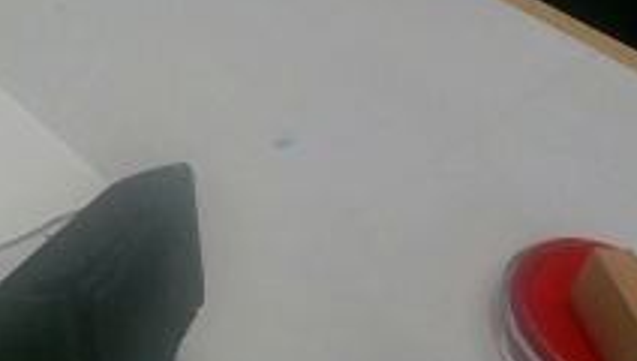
distance camera to point x=443, y=10 - 17 inches
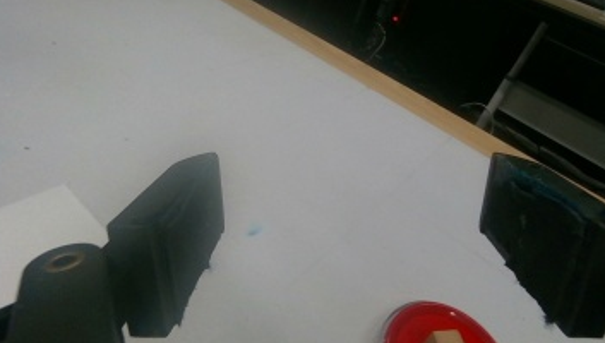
distance camera to point x=508, y=36 - 57 inches
